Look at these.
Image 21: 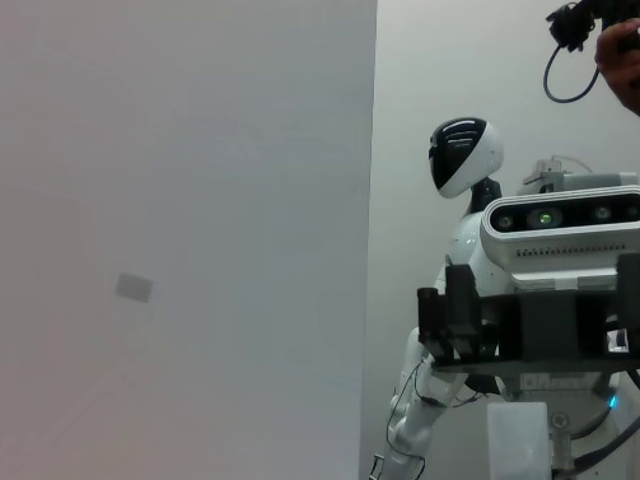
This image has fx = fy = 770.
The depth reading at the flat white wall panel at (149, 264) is 27.2 inches.
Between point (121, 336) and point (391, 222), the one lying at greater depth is point (391, 222).
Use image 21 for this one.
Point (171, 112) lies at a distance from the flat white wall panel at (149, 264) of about 5.3 inches.
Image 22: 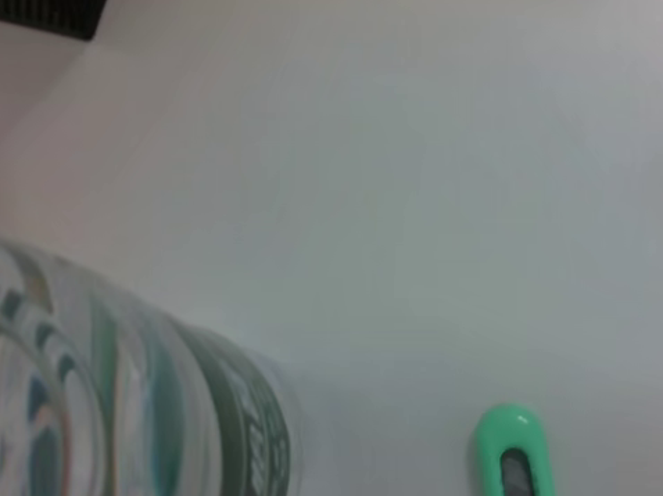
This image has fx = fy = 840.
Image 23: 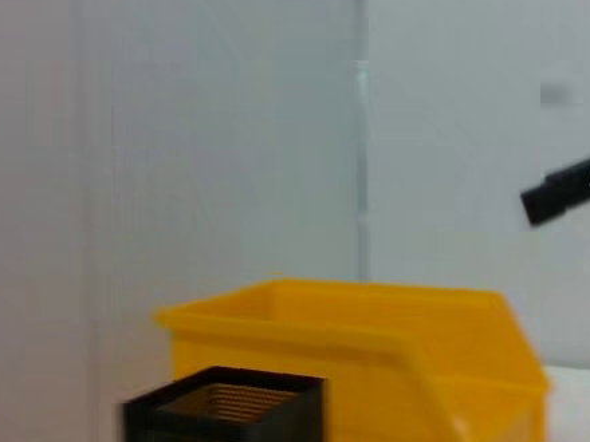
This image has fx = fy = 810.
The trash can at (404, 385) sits 17.4 inches from the camera.
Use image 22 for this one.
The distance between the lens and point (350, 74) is 8.9 inches.
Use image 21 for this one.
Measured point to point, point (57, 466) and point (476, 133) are 58.7 inches apart.
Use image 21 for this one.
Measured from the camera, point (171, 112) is 27.3 inches away.
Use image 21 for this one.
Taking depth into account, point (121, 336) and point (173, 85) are 8.9 inches apart.
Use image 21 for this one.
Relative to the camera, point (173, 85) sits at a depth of 27.3 inches.
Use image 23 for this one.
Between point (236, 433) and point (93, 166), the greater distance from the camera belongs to point (93, 166).
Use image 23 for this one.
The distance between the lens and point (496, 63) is 33.2 inches.
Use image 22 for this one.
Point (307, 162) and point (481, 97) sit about 1.9 inches from each other.
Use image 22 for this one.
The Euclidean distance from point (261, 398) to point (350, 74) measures 4.0 inches.
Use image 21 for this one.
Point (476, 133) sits 77.0 inches from the camera.
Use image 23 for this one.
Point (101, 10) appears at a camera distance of 21.3 inches.
